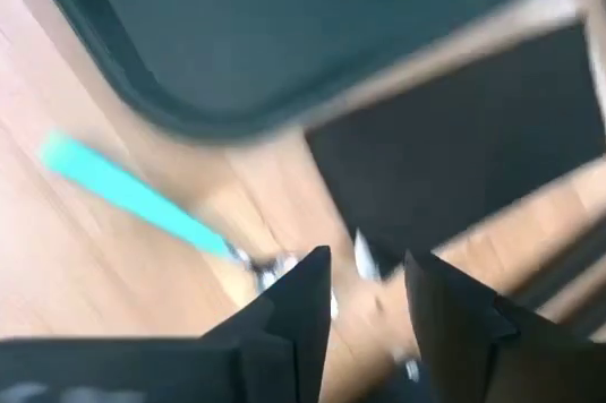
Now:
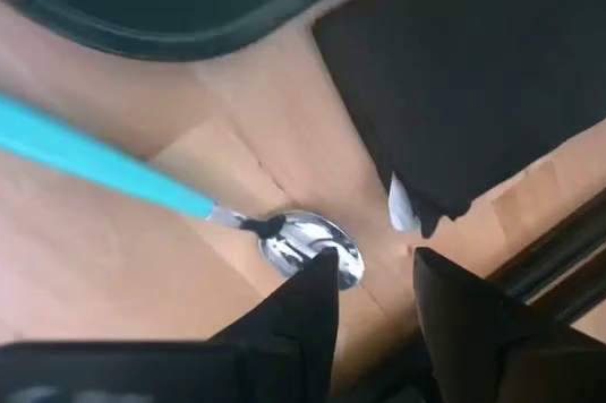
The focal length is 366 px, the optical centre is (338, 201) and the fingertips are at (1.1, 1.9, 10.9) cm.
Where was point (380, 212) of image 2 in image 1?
[351, 267]
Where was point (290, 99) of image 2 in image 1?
[288, 178]
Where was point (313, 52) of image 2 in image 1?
[306, 152]
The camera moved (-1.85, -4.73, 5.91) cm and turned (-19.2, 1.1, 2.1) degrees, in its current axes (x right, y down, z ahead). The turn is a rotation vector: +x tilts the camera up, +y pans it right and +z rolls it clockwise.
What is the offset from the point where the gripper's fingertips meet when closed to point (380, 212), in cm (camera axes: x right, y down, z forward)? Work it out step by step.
Match in image 1: (351, 267)
Lens distortion: small
Without the rotation = (351, 267) rotated by (19.2, -1.1, -2.1) degrees = (344, 143)
Parallax in y = 143 − 212 = -69 px
Pixels from centre = 143 − 201 = -58 px
Depth = (focal length × move down − pixels from centre × move ahead) / parallax = (366 × (-4.73) − (-58) × 5.91) / (-69) = (-1731.18 − (-342.78)) / (-69) = -1388.4 / (-69) = 20.1 cm
Right of the camera = (x − centre x) × depth / focal length = (380 − 338) × 20.1 / 366 = 2.3 cm
Down from the camera = (y − centre y) × depth / focal length = (212 − 201) × 20.1 / 366 = 0.6 cm
From the fingertips = (right, down, depth) − fingertips = (2.3, 0.6, 20.1) − (1.1, 1.9, 10.9) = (1.2, -1.3, 9.2) cm
Would closing now pinch that exact spot? no
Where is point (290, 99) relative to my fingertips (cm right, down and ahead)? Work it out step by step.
Match in image 1: (288, 178)
Lens distortion: small
Without the rotation = (288, 178) rotated by (19.2, -1.1, -2.1) degrees = (273, 49)
Parallax in y = 49 − 99 = -50 px
Pixels from centre = 49 − 201 = -152 px
Depth = (focal length × move down − pixels from centre × move ahead) / parallax = (366 × (-4.73) − (-152) × 5.91) / (-50) = (-1731.18 − (-898.32)) / (-50) = -832.86 / (-50) = 16.7 cm
Right of the camera = (x − centre x) × depth / focal length = (290 − 338) × 16.7 / 366 = -2.2 cm
Down from the camera = (y − centre y) × depth / focal length = (99 − 201) × 16.7 / 366 = -4.7 cm
From the fingertips = (right, down, depth) − fingertips = (-2.2, -4.7, 16.7) − (1.1, 1.9, 10.9) = (-3.3, -6.6, 5.8) cm
Would closing now pinch that exact spot? no
